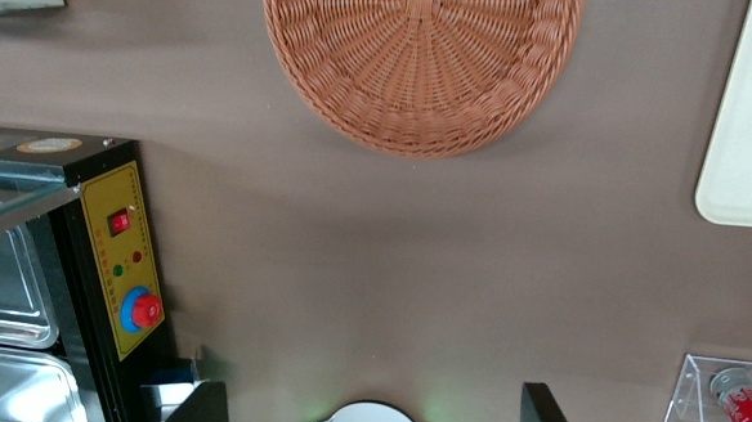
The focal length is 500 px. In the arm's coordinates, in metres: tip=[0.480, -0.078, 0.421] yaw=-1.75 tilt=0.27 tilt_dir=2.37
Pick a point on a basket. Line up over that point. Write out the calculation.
Basket: pixel (424, 18)
Going straight down, the gripper lands at: (456, 142)
Error right in the picture ≈ -0.037 m
Error up in the picture ≈ 0.117 m
Picture right, in the arm's axes = (cos(yaw), sin(yaw)) = (cos(-1.75), sin(-1.75)) = (-0.178, -0.984)
Picture up, in the arm's axes = (-sin(yaw), cos(yaw)) = (0.984, -0.178)
Move = error right × picture right + error up × picture up = -0.037 × (-0.178, -0.984) + 0.117 × (0.984, -0.178) = (0.122, 0.016) m
Goal = tip + move = (0.480, -0.078) + (0.122, 0.016) = (0.602, -0.062) m
Distance to move = √(0.122² + 0.016²) = 0.123 m
Lined up already (within 0.02 m)? 0.123 ≥ 0.02, so no
